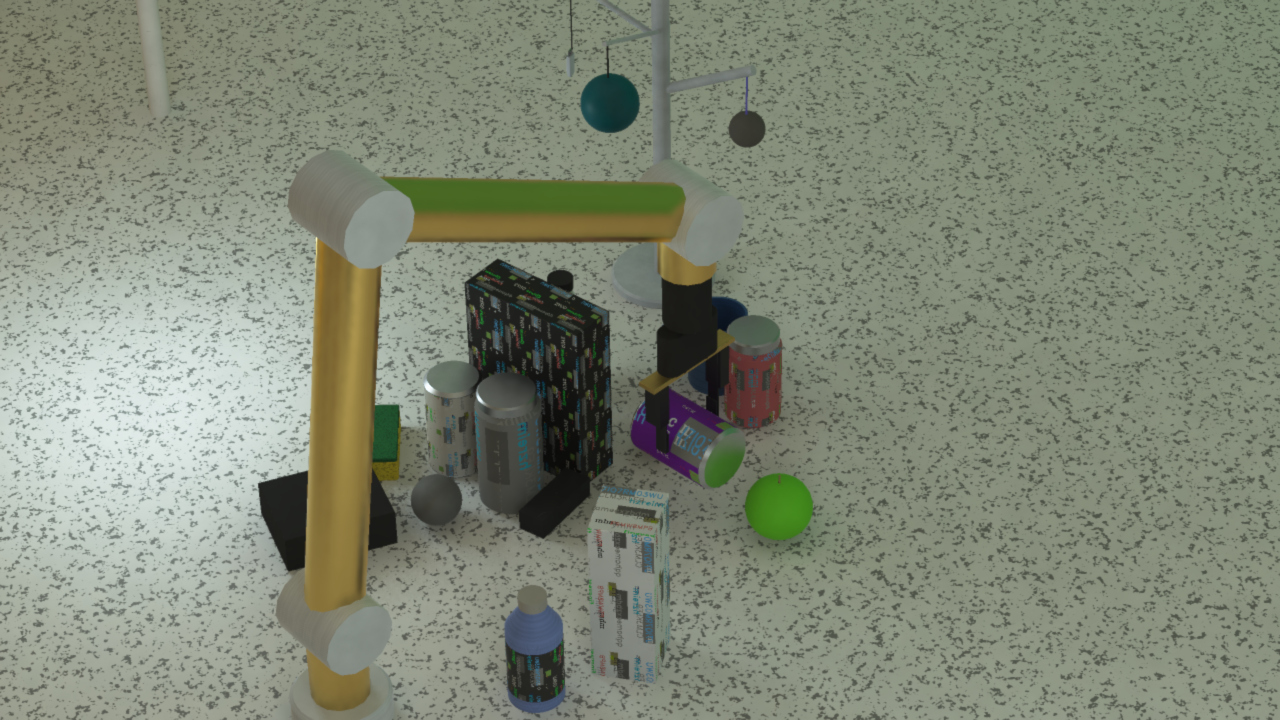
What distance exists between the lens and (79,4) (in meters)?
4.419

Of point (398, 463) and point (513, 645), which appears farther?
point (398, 463)

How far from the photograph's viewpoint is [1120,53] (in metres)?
4.286

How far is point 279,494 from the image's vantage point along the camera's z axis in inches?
138.87

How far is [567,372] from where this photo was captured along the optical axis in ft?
11.498

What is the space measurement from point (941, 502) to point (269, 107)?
45.26 inches

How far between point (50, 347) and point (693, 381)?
30.18 inches

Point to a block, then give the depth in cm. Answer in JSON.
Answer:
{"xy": [554, 503], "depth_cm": 354.0}

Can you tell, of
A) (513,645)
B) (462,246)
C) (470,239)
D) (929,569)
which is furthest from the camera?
(462,246)

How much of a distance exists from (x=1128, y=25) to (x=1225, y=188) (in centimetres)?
39.1

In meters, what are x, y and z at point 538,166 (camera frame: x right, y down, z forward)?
(-0.129, -0.246, 4.097)

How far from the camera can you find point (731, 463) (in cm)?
347.5

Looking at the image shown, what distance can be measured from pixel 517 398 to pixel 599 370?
10.4cm

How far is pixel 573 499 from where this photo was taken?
3559 mm

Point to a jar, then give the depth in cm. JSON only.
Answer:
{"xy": [754, 372], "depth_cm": 362.0}

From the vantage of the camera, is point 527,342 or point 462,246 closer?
point 527,342

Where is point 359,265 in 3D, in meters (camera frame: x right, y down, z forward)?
(-0.258, -0.087, 2.954)

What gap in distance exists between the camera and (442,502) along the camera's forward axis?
11.533ft

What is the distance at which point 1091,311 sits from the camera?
384.2 centimetres
